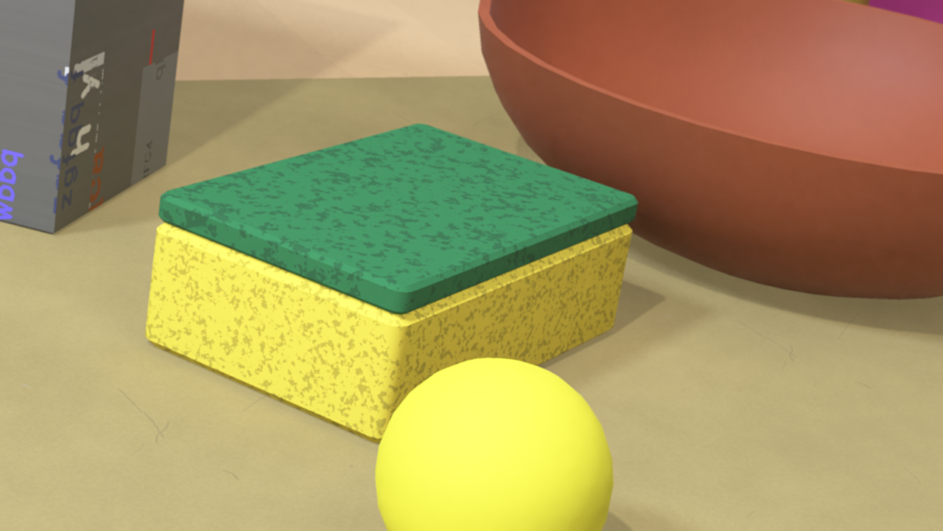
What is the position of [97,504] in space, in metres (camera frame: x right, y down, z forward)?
(-0.065, 0.041, 0.343)

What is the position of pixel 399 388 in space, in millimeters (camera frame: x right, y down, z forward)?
(-14, 23, 379)

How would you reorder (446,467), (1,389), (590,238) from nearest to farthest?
(446,467) → (1,389) → (590,238)

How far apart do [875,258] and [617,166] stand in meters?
0.064

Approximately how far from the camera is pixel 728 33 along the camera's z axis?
609mm

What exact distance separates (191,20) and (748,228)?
0.887 feet

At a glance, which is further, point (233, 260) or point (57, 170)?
point (57, 170)

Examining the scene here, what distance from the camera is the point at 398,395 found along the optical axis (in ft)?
1.244

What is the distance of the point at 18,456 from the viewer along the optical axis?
354 millimetres

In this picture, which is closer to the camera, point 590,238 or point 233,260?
point 233,260

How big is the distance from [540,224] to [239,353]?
0.070 metres

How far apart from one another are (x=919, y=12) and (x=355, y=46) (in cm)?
107.5

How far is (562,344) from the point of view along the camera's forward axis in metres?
0.434

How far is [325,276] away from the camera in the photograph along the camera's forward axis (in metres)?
0.378

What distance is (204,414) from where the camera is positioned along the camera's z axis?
1.255 feet

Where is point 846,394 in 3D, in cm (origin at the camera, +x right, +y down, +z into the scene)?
(8.4, 2.9, 44.5)

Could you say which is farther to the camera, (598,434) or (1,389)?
(1,389)

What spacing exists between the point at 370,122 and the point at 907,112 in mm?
162

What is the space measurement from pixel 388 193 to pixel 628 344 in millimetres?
71

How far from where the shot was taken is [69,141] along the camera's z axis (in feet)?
1.490

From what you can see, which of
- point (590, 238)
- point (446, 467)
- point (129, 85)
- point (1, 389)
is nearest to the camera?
point (446, 467)

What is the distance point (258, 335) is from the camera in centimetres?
39.0

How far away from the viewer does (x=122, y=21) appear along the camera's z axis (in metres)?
0.467
